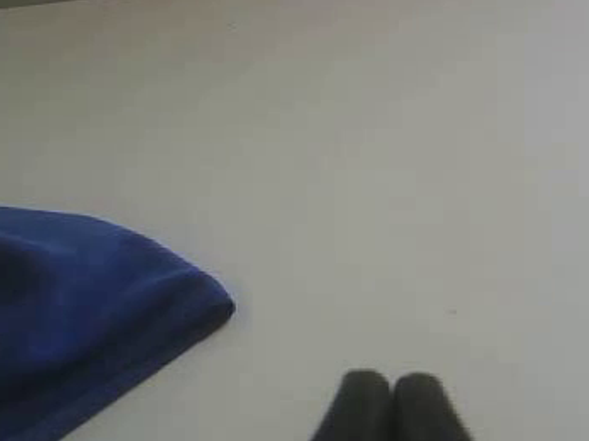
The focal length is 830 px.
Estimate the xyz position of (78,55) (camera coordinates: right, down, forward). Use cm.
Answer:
(-15.6, -12.1, 63.6)

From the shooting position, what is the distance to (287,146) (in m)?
0.490

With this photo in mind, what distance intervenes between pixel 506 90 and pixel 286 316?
0.722 ft

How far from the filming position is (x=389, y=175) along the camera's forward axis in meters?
0.450

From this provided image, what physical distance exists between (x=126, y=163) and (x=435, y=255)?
0.205 m

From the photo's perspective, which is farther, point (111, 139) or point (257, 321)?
point (111, 139)

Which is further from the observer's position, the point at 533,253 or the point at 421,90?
the point at 421,90

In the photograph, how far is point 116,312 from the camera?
37.1cm

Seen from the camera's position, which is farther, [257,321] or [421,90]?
[421,90]

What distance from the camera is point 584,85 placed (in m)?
0.491

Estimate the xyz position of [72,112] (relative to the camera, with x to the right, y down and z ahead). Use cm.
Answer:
(-14.3, -7.0, 56.4)

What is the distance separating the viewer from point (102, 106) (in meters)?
0.566

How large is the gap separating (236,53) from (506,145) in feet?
0.747

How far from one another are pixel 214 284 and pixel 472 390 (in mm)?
129

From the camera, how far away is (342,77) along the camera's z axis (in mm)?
549

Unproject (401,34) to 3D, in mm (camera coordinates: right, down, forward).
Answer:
(75, -131, 585)

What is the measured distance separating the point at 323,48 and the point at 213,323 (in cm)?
27.3

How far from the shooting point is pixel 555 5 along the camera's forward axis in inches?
23.03

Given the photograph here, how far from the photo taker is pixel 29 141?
54.1cm

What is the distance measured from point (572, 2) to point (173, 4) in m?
0.314

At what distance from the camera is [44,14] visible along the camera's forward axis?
0.711 m
